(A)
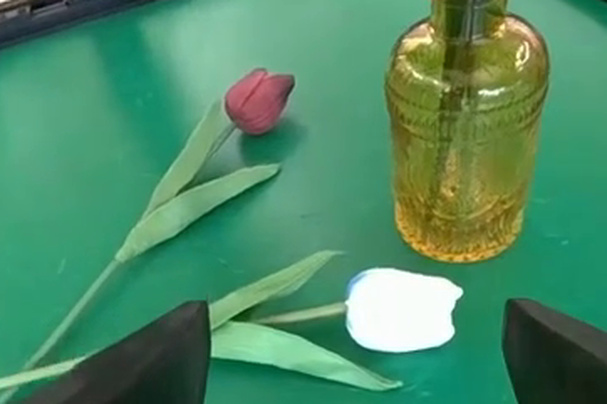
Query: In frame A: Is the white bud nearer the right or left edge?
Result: right
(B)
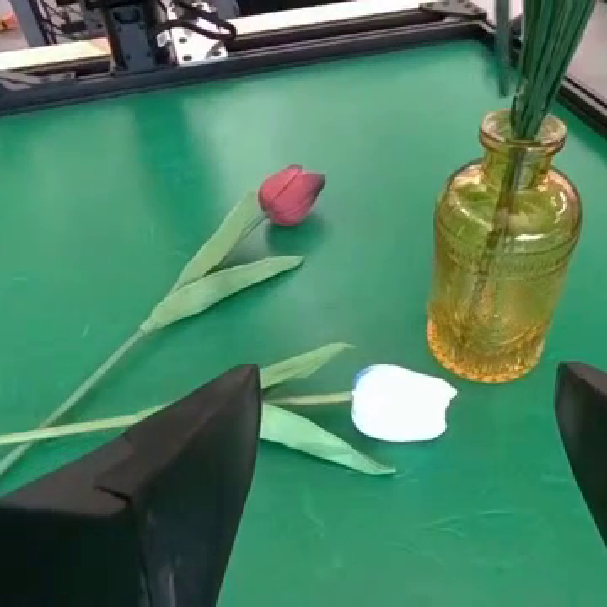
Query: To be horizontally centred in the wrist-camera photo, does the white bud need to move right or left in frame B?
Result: left
